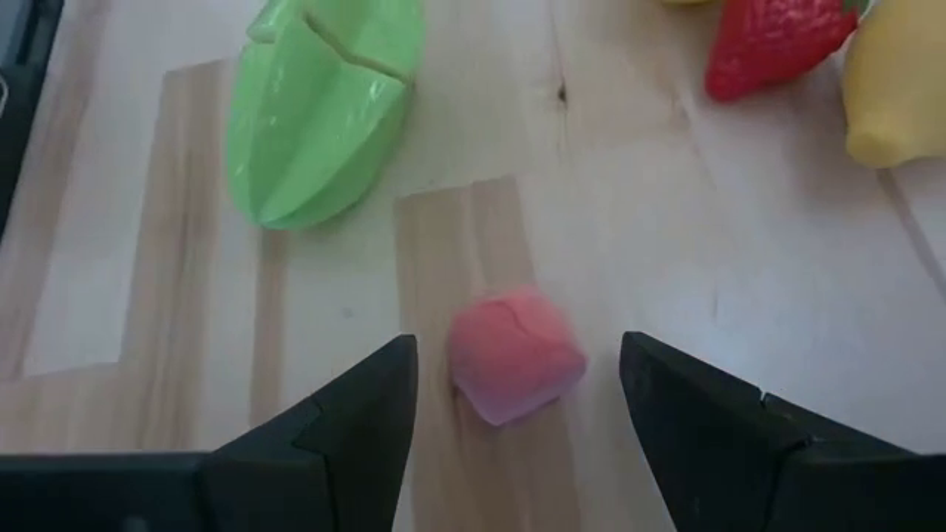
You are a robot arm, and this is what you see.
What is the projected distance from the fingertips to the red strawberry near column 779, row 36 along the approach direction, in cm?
3.7 cm

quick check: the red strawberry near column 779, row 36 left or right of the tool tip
Right

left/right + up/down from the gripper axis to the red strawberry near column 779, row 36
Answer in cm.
Right 6.6 cm, up 6.8 cm

